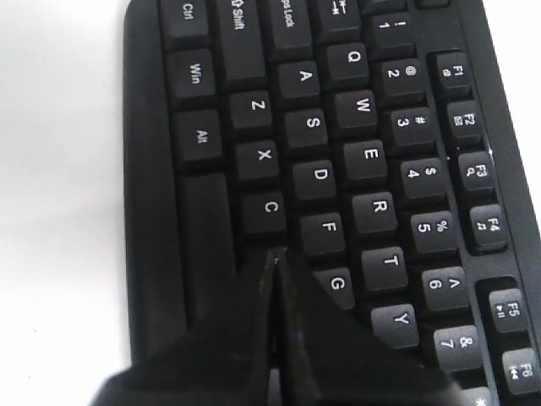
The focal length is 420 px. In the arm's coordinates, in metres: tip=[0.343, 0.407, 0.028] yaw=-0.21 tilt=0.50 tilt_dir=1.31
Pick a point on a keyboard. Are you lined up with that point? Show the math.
Keyboard: at (339, 131)
Where the gripper would land: (271, 295)
Gap right in the picture ≈ 0.023 m
Gap up in the picture ≈ 0.057 m
Picture right, in the arm's axes = (cos(yaw), sin(yaw)) = (cos(-0.21), sin(-0.21)) = (0.978, -0.208)
Picture up, in the arm's axes = (-sin(yaw), cos(yaw)) = (0.208, 0.978)
Move = gap right × picture right + gap up × picture up = 0.023 × (0.978, -0.208) + 0.057 × (0.208, 0.978) = (0.034, 0.051) m
New position = tip + move = (0.343, 0.407) + (0.034, 0.051) = (0.377, 0.458) m
Distance to move = √(0.034² + 0.051²) = 0.061 m
Lined up (within 0.02 m)? 0.061 ≥ 0.02, so no
